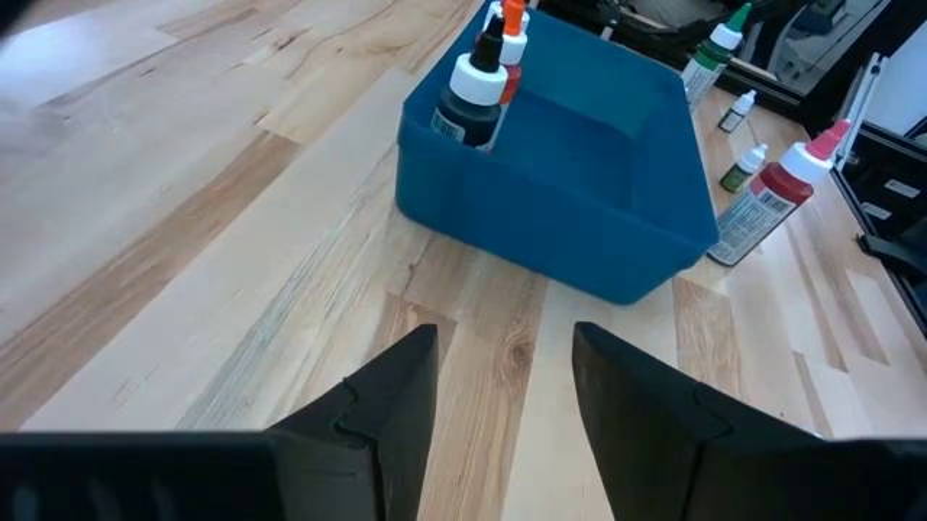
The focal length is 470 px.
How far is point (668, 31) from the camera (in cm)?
64.5
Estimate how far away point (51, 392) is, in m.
0.17
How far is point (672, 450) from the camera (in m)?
0.06
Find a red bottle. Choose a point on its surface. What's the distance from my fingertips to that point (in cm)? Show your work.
Where the fingertips would meet: at (510, 347), depth ≈ 11.0 cm
Red bottle: at (779, 188), depth ≈ 31.4 cm
Forward = object depth − fingertip depth = 31.4 − 11.0 = 20.4 cm
Right of the fingertips ≈ 20.2 cm
Down from the fingertips ≈ -7.1 cm
Straight-line distance = √(forward² + right² + down²) = √(20.4² + 20.2² + (-7.1)²) = 29.6 cm
